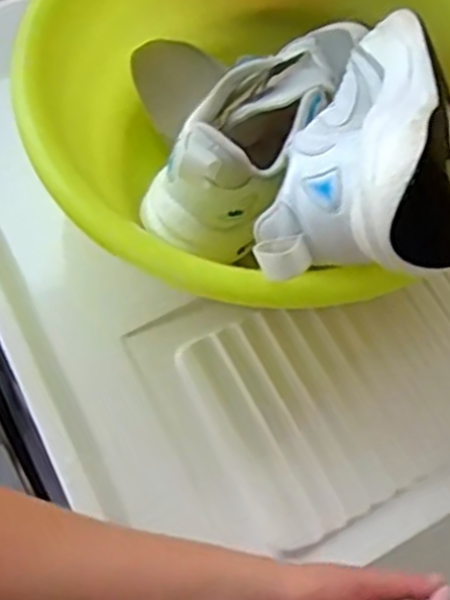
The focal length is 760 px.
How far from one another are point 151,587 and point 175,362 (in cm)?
21.7

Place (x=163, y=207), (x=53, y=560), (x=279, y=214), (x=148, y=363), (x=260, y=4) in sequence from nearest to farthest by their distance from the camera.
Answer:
1. (x=53, y=560)
2. (x=279, y=214)
3. (x=163, y=207)
4. (x=148, y=363)
5. (x=260, y=4)

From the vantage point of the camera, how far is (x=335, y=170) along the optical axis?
474 mm

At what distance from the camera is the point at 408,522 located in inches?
23.44

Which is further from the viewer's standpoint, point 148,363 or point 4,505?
point 148,363

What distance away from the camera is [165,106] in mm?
726

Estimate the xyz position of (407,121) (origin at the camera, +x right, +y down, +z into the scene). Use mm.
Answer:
(112, -110, 462)

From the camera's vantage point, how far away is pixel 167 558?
1.511ft

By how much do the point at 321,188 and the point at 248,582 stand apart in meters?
0.237

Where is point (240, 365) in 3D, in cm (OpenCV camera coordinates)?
(1.3, 5.3, 64.4)

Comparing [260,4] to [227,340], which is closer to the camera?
[227,340]

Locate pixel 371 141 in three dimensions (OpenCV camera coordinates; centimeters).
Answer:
(9.3, -10.0, 47.6)

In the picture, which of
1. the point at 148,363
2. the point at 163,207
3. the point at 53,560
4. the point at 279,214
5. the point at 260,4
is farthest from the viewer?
the point at 260,4

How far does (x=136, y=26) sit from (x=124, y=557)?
0.463 meters

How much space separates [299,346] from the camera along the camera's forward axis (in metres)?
0.649

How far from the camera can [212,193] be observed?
21.33 inches

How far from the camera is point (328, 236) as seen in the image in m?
0.486

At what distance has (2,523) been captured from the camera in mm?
445

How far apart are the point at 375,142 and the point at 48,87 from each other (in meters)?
0.273

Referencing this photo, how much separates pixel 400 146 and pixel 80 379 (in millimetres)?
722

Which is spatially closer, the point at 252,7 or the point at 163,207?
the point at 163,207

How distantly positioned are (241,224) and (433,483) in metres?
0.249

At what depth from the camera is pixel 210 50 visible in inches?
29.05
